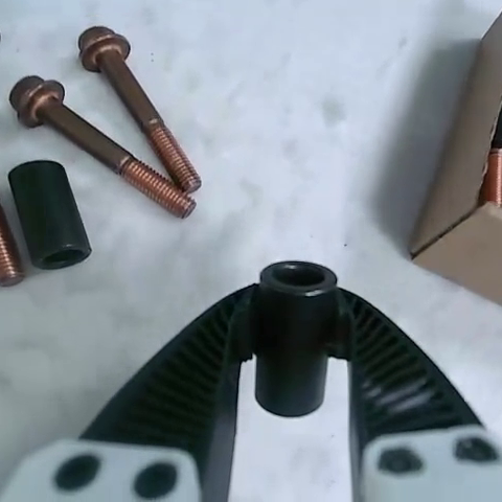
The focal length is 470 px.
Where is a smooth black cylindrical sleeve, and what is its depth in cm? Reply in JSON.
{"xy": [54, 232], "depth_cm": 14.8}
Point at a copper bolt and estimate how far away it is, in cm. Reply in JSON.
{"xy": [103, 47], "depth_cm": 18.5}
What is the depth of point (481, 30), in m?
0.247
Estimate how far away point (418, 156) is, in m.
0.203
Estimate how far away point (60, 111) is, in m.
0.169
